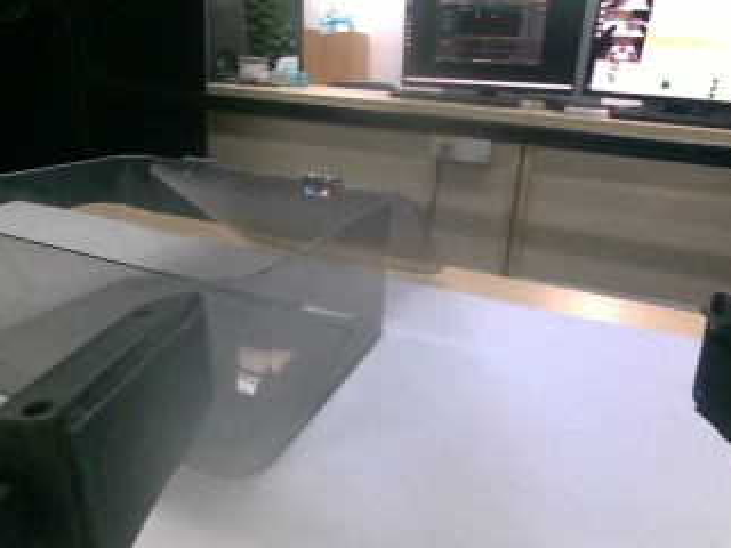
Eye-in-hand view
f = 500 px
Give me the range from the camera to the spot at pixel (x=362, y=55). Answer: 4171 mm
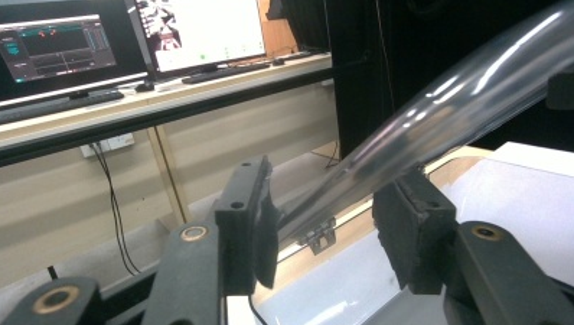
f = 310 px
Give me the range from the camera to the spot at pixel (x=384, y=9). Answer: 1231 mm
